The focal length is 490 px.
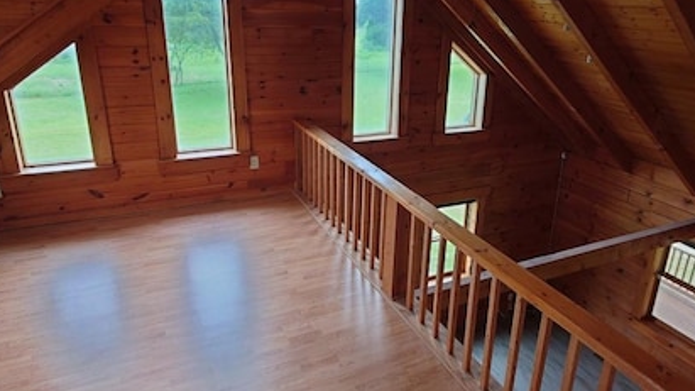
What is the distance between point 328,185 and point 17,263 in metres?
2.17

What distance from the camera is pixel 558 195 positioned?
237 inches

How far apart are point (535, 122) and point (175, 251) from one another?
4.15m

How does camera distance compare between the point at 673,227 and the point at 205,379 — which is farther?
the point at 673,227

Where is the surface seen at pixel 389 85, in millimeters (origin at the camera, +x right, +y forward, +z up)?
(430, 4820, 1104)

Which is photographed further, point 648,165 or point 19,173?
point 648,165

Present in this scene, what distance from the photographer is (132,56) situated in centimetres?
382

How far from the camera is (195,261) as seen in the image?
347 cm

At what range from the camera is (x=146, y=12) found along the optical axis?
3.74 meters

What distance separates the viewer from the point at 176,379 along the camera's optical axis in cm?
246

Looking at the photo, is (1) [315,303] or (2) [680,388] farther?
(1) [315,303]

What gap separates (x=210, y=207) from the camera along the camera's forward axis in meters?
4.32

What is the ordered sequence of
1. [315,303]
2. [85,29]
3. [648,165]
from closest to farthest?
1. [315,303]
2. [85,29]
3. [648,165]

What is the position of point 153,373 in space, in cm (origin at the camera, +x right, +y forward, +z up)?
(-93, 250, -85)

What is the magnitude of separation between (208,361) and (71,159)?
2.37 meters

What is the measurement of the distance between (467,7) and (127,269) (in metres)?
3.35

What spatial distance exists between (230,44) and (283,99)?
0.63 metres

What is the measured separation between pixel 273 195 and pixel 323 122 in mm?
820

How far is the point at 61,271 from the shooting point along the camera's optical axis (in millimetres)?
3375

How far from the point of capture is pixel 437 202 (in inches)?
215

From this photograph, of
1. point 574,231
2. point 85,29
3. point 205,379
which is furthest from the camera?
point 574,231

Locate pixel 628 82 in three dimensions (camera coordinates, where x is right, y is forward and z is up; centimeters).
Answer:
(215, 357, 87)

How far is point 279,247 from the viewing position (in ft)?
11.9
